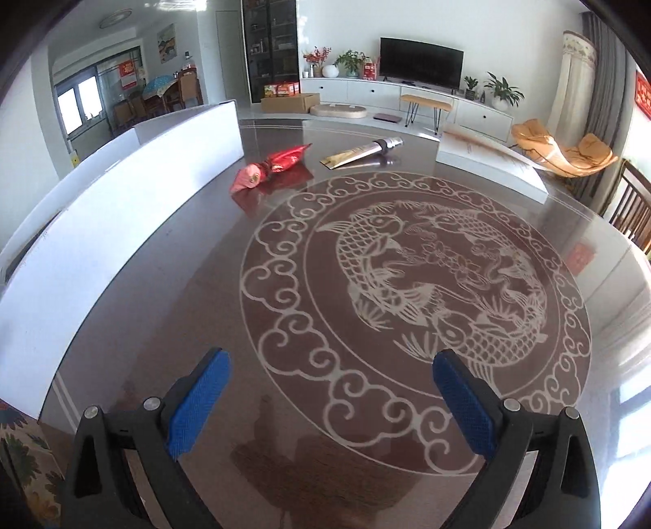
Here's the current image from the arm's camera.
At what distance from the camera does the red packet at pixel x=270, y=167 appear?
About 294 millimeters.
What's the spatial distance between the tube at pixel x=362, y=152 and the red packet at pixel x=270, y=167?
About 134 millimeters.
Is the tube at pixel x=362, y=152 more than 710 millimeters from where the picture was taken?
No.
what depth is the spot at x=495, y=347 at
About 153 millimeters.
